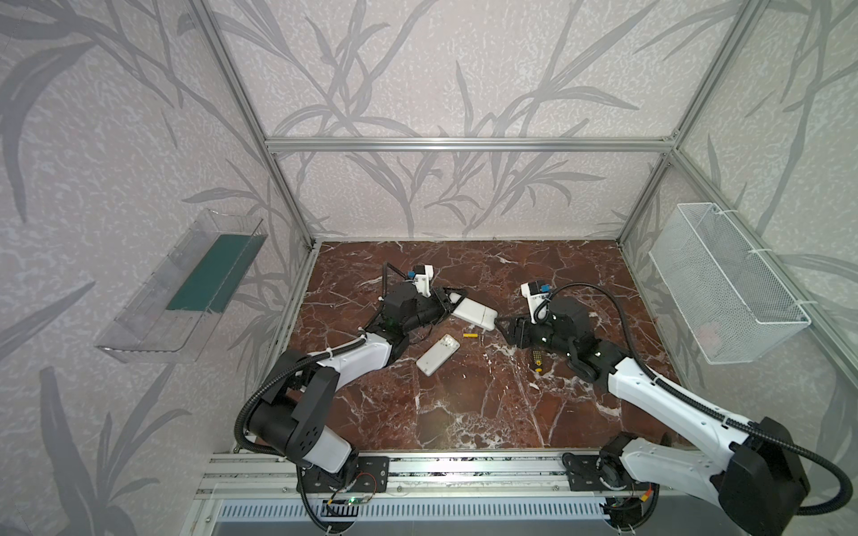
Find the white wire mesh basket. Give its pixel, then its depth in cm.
(731, 303), 65.3 cm
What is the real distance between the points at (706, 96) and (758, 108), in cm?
14.8
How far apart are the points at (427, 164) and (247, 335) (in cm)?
73.2
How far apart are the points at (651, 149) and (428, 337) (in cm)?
87.2
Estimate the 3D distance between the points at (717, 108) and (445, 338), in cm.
95.0
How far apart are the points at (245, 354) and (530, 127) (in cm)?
103.8
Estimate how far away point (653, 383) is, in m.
0.52
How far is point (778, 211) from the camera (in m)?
0.69
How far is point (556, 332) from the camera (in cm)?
64.3
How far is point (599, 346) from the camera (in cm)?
60.5
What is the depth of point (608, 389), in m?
0.58
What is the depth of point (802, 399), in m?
0.65
